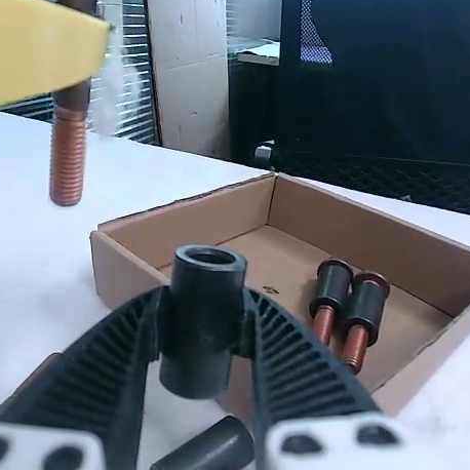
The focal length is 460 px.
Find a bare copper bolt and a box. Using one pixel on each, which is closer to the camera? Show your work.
Bare copper bolt: pixel (68, 128), depth ≈ 12.3 cm
Box: pixel (280, 221), depth ≈ 32.3 cm
Comparison: 12.3 < 32.3
Answer: bare copper bolt
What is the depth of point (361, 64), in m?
0.619
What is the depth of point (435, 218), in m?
0.377
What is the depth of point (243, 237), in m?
0.314
